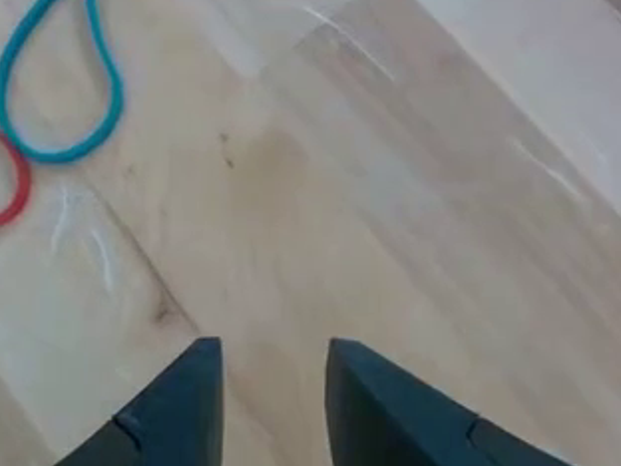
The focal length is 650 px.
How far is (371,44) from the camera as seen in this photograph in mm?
159

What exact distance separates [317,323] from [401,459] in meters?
0.072

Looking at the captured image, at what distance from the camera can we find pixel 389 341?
0.148 metres

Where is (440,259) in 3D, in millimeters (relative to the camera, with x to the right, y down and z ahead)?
(29, 6, 151)

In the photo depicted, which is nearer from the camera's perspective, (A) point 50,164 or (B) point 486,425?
(B) point 486,425

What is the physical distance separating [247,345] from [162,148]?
0.051 metres

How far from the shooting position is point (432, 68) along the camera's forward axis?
0.158 meters

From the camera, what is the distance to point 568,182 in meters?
0.154

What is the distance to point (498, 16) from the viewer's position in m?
0.160

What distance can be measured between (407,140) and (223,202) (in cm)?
4.5

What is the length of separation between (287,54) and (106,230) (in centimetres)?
6.0

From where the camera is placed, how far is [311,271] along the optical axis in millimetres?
150

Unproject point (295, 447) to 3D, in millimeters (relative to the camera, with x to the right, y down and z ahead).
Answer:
(-4, 48, 144)

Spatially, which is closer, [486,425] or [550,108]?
[486,425]

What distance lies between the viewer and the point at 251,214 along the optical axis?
0.152 meters

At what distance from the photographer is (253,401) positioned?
146mm

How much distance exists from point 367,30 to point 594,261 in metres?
0.073

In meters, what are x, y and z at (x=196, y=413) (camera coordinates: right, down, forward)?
(-0.014, 0.021, 0.075)

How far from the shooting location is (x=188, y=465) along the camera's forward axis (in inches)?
2.50

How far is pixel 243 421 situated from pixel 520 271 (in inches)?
2.75
